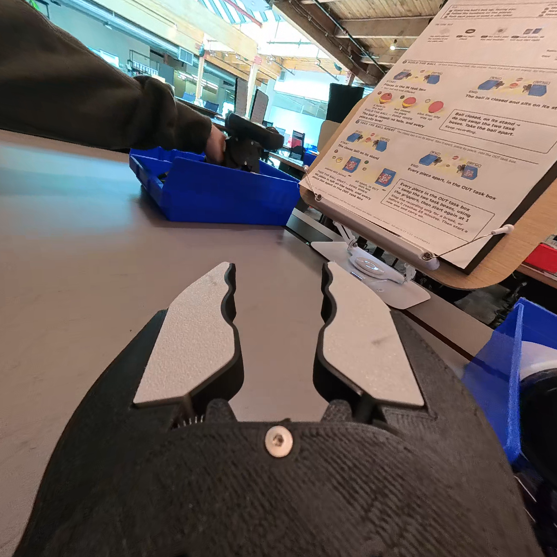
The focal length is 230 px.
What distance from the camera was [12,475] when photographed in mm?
111

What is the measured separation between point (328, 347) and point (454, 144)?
0.40 meters

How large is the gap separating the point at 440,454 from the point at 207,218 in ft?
1.41

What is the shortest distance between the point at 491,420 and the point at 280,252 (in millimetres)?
345

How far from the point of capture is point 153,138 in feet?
1.27

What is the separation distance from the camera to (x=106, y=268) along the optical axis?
247 mm

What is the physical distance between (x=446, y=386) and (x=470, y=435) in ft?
0.04

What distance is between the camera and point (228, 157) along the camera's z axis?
43.5 cm

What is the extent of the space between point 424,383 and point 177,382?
6.9cm

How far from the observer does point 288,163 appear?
2091 millimetres

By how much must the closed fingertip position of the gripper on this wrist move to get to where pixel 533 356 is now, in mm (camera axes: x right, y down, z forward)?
(177, 62, 18)

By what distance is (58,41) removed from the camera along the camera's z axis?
11.79 inches

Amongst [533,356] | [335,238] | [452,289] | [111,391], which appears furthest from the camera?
[452,289]

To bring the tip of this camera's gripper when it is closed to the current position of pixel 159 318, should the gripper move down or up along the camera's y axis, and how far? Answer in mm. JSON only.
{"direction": "down", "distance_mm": 23}

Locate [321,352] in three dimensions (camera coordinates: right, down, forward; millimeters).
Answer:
(14, 24, 75)

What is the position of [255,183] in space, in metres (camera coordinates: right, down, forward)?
(-0.042, -0.172, 0.425)

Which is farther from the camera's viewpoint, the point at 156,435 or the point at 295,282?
the point at 295,282

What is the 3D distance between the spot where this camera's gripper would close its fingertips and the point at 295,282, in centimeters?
20.5

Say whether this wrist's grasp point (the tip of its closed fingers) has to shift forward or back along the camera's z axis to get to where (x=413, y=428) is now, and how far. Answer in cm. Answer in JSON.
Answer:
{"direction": "back", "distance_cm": 8.9}

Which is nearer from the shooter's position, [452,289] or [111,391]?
[111,391]

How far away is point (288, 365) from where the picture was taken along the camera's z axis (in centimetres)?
21.6

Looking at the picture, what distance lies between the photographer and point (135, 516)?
40mm

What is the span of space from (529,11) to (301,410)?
2.045 feet

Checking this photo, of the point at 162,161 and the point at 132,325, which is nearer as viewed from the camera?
the point at 132,325

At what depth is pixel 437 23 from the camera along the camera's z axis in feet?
1.32

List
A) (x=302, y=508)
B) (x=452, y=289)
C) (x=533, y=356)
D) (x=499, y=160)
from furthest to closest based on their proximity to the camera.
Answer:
(x=452, y=289) > (x=499, y=160) > (x=533, y=356) > (x=302, y=508)

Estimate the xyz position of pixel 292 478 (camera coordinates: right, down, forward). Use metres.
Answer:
(0.003, 0.038, 0.045)
